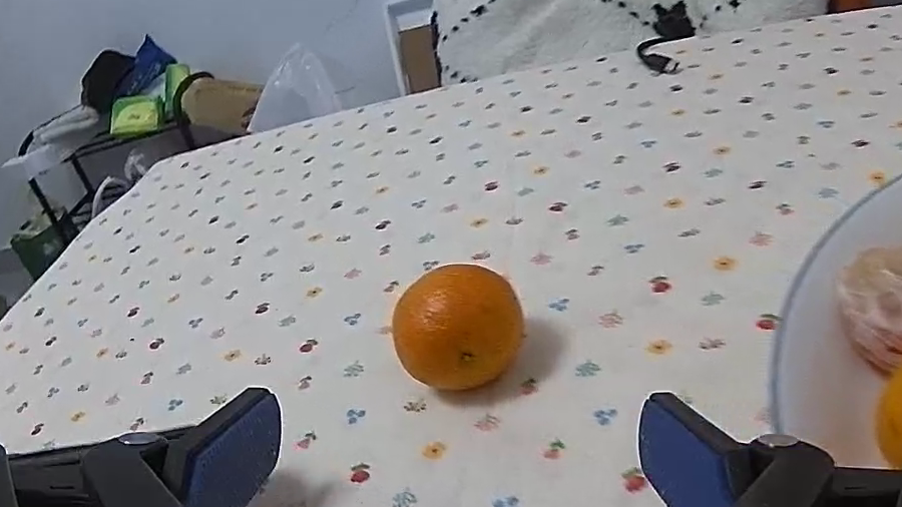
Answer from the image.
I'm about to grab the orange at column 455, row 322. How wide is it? 4.3 cm
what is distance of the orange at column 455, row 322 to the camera 23.6 cm
